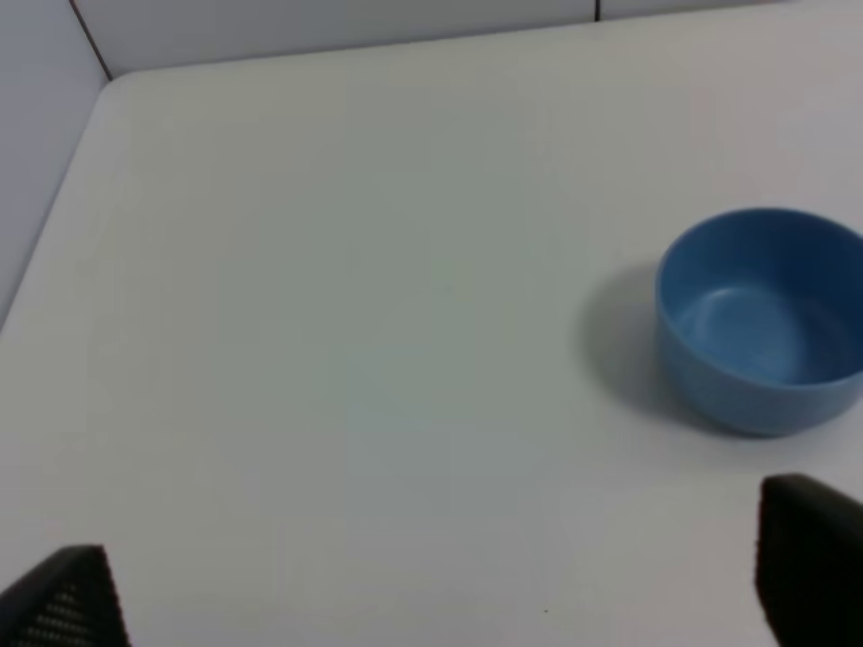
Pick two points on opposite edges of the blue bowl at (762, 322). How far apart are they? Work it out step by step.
Real size ≈ 11.8 cm
Edges: (759, 209), (759, 436)
Apparent size = 436 - 209 = 227 px
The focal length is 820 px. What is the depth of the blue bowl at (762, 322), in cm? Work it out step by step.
Depth = focal length · real size / apparent size = 820 · 11.8 / 227 = 42.6 cm
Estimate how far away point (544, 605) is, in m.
0.37
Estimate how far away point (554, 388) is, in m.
0.44
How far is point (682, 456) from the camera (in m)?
0.41
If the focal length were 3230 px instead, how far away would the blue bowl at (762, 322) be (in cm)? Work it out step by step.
Depth = focal length · real size / apparent size = 3230 · 11.8 / 227 = 167.9 cm
